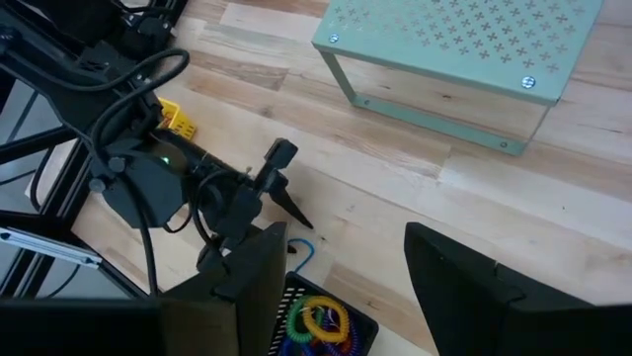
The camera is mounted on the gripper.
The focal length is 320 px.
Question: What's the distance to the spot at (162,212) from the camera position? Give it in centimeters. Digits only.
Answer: 27.4

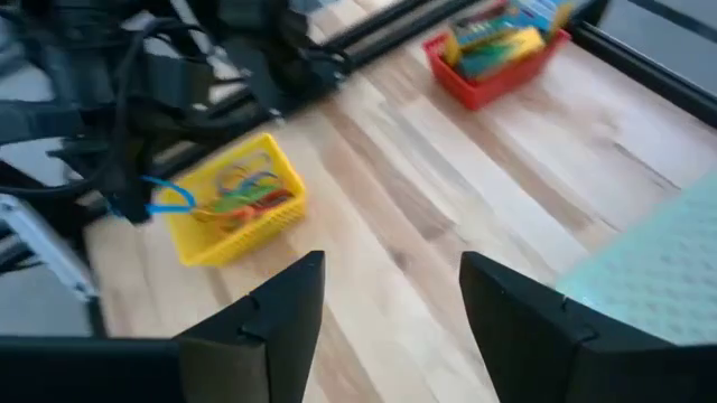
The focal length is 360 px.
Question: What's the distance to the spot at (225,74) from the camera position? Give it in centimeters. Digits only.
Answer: 59.9

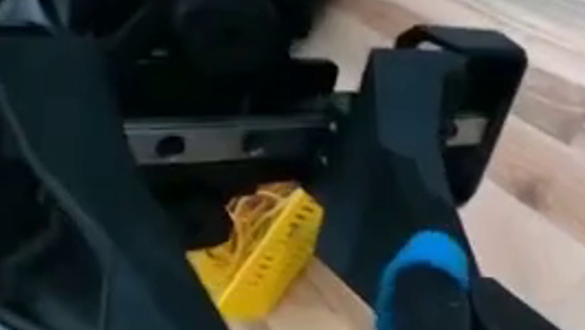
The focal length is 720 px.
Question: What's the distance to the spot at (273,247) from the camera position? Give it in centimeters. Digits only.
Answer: 48.3

